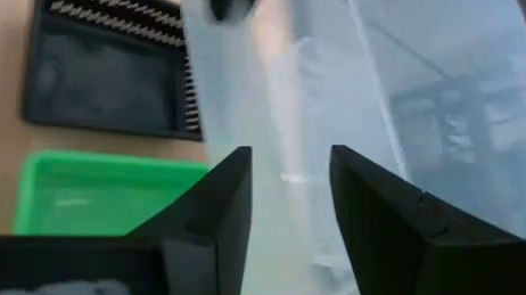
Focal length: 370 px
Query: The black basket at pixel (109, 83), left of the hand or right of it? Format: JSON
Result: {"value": "left"}
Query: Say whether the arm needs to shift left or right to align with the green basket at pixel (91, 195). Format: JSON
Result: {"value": "left"}
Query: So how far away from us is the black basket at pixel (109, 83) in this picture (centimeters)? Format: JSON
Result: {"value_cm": 29.9}
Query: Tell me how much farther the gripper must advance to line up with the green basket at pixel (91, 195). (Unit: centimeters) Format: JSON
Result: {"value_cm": 12.7}
